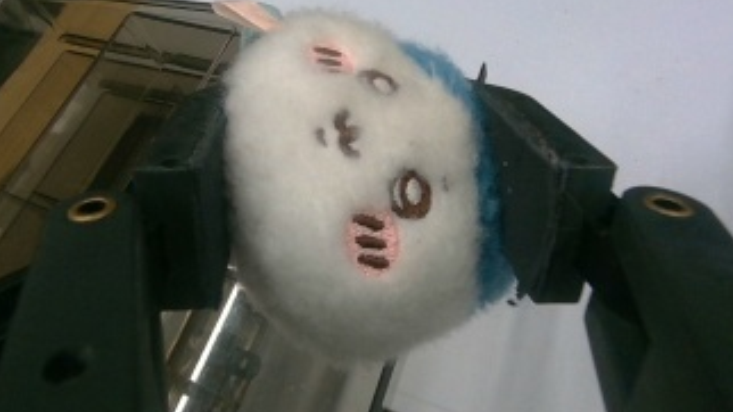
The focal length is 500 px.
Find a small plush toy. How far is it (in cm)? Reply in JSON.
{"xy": [369, 260], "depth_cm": 8.4}
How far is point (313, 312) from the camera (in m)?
0.086
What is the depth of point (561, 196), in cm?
7.7
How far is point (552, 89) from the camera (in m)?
0.248
